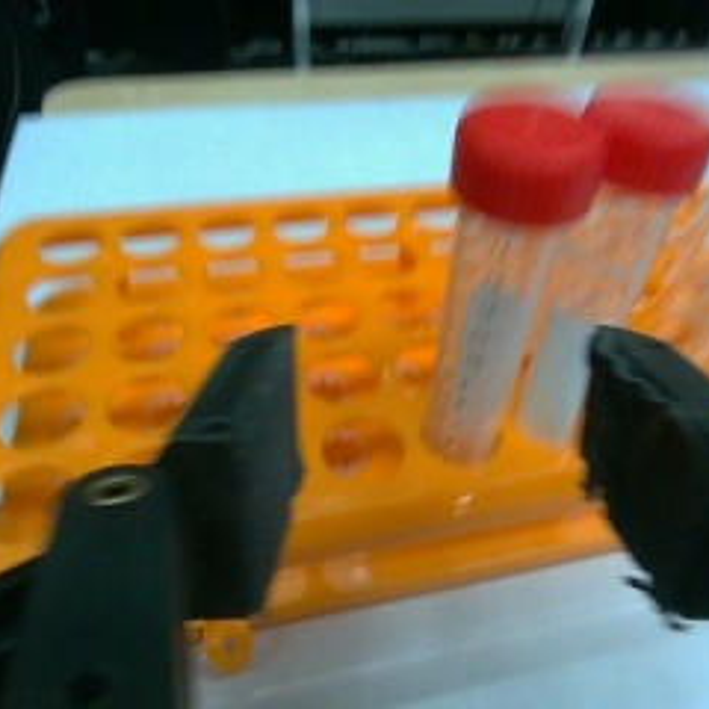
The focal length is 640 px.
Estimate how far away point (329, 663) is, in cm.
15.2
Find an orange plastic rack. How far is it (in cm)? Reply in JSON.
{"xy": [119, 293], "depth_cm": 17.6}
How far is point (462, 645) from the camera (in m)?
0.157
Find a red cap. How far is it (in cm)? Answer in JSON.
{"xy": [530, 155], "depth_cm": 8.9}
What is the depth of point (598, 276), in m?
0.098
